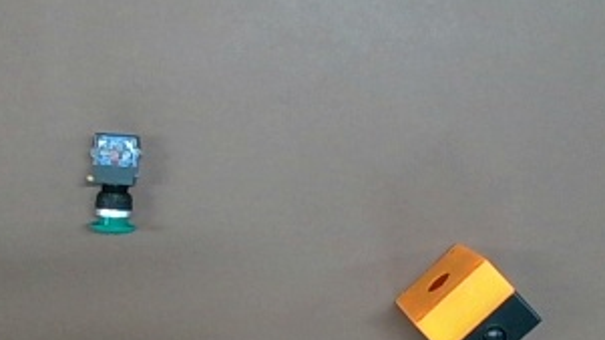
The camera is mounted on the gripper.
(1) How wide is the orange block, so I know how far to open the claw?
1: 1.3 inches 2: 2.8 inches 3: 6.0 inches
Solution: 2
